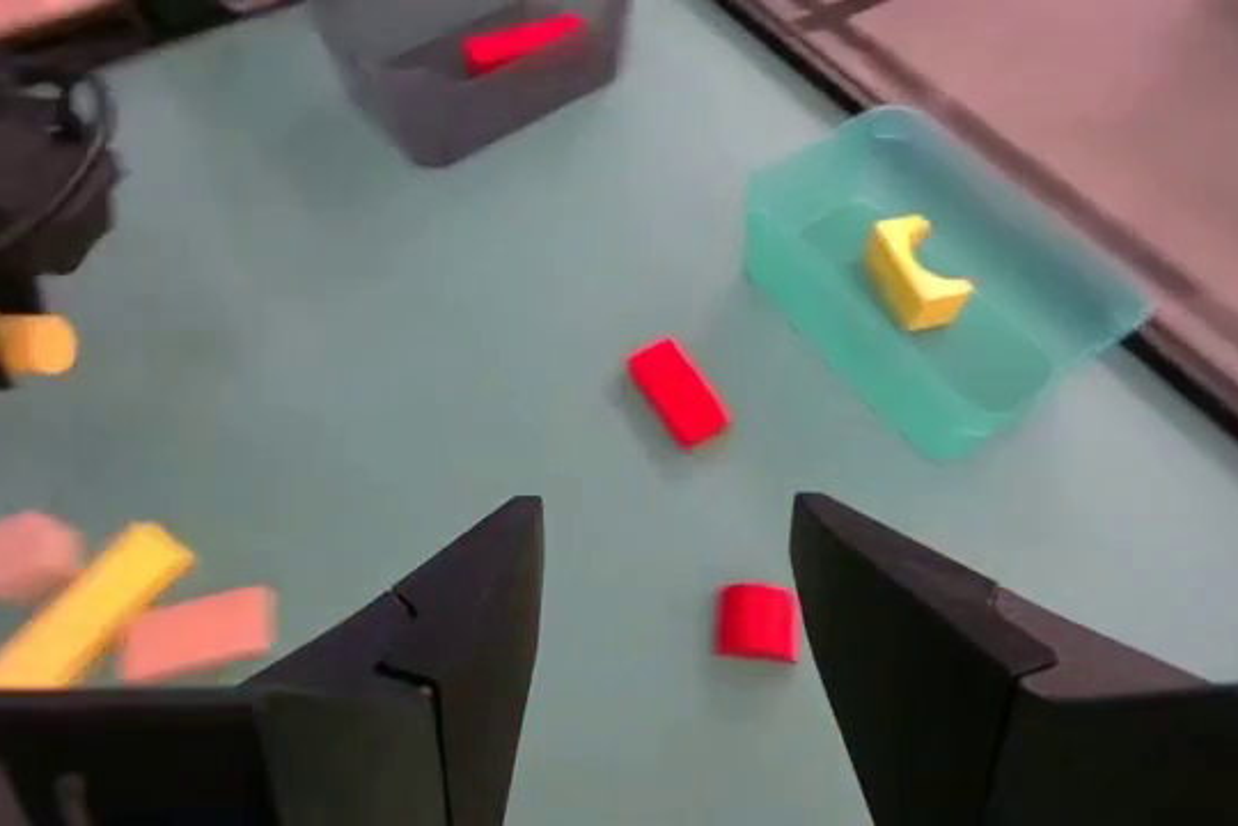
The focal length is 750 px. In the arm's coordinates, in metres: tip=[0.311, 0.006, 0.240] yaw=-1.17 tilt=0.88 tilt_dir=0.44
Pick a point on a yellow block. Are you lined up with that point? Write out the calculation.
Yellow block: pixel (46, 657)
Going straight down, the gripper lands at: (661, 736)
Offset right in the picture ≈ -0.269 m
Offset up in the picture ≈ 0.026 m
Picture right, in the arm's axes = (cos(yaw), sin(yaw)) = (cos(-1.17), sin(-1.17)) = (0.390, -0.921)
Picture up, in the arm's axes = (-sin(yaw), cos(yaw)) = (0.921, 0.390)
Move = offset right · picture right + offset up · picture up = -0.269 · (0.390, -0.921) + 0.026 · (0.921, 0.390) = (-0.081, 0.258) m
Target = tip + move = (0.311, 0.006) + (-0.081, 0.258) = (0.230, 0.264) m
Distance to move = √((-0.081)² + 0.258²) = 0.270 m
Lined up (within 0.02 m)? 0.270 ≥ 0.02, so no
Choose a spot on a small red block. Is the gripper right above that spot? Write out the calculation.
Small red block: pixel (759, 606)
Going straight down, the gripper lands at: (661, 736)
Offset right in the picture ≈ 0.045 m
Offset up in the picture ≈ 0.053 m
Picture right, in the arm's axes = (cos(yaw), sin(yaw)) = (cos(-1.17), sin(-1.17)) = (0.390, -0.921)
Picture up, in the arm's axes = (-sin(yaw), cos(yaw)) = (0.921, 0.390)
Move = offset right · picture right + offset up · picture up = 0.045 · (0.390, -0.921) + 0.053 · (0.921, 0.390) = (0.066, -0.021) m
Target = tip + move = (0.311, 0.006) + (0.066, -0.021) = (0.377, -0.015) m
Distance to move = √(0.066² + (-0.021)²) = 0.069 m
Lined up (within 0.02 m)? 0.069 ≥ 0.02, so no
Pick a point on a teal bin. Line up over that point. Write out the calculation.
Teal bin: pixel (998, 359)
Going straight down, the gripper lands at: (661, 736)
Offset right in the picture ≈ 0.200 m
Offset up in the picture ≈ 0.202 m
Picture right, in the arm's axes = (cos(yaw), sin(yaw)) = (cos(-1.17), sin(-1.17)) = (0.390, -0.921)
Picture up, in the arm's axes = (-sin(yaw), cos(yaw)) = (0.921, 0.390)
Move = offset right · picture right + offset up · picture up = 0.200 · (0.390, -0.921) + 0.202 · (0.921, 0.390) = (0.264, -0.105) m
Target = tip + move = (0.311, 0.006) + (0.264, -0.105) = (0.575, -0.099) m
Distance to move = √(0.264² + (-0.105)²) = 0.284 m
Lined up already (within 0.02 m)? 0.284 ≥ 0.02, so no
